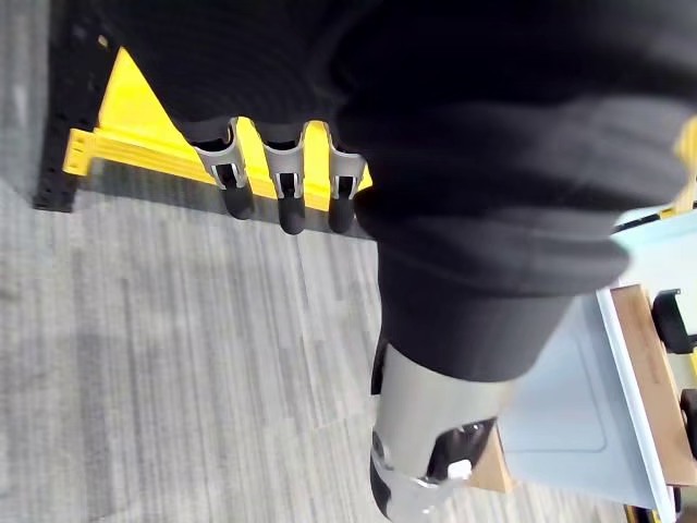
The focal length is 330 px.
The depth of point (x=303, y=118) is 9.5 centimetres.
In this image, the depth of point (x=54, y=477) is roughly 40.1 centimetres.
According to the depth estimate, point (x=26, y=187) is 45.6 centimetres from the camera.
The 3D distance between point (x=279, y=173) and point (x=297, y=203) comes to 2.9 centimetres.
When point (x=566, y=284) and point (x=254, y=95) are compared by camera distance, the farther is point (x=254, y=95).
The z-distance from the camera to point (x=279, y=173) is 15.7 centimetres.
